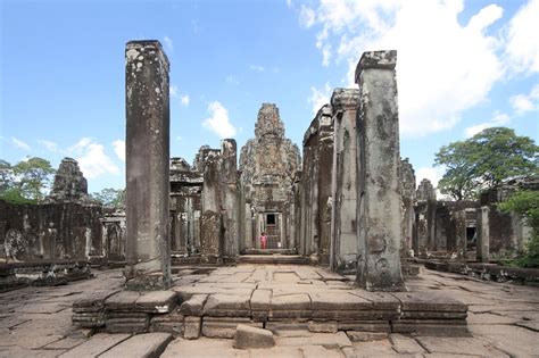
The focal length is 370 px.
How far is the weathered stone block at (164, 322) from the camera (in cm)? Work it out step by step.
Edge pixels: (150, 321), (183, 326)
Physical size: about 34.6 cm
Size in the image = sqrt((183 - 150)^2 + (326 - 321)^2) = 33 px
Depth = focal length * physical size / size in the image = 370 * 34.6 / 33 = 387.9 cm
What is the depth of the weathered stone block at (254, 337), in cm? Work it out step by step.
Edge pixels: (234, 335), (275, 339)
Physical size: about 37.3 cm
Size in the image = sqrt((275 - 234)^2 + (339 - 335)^2) = 41 px
Depth = focal length * physical size / size in the image = 370 * 37.3 / 41 = 336.6 cm
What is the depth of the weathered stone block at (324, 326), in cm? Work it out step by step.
Edge pixels: (308, 326), (338, 327)
Physical size: about 29.9 cm
Size in the image = sqrt((338 - 308)^2 + (327 - 326)^2) = 30 px
Depth = focal length * physical size / size in the image = 370 * 29.9 / 30 = 368.8 cm
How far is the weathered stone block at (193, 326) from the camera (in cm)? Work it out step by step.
Edge pixels: (192, 316), (192, 339)
Physical size: about 23.6 cm
Size in the image = 339 - 316 = 23 px
Depth = focal length * physical size / size in the image = 370 * 23.6 / 23 = 379.7 cm
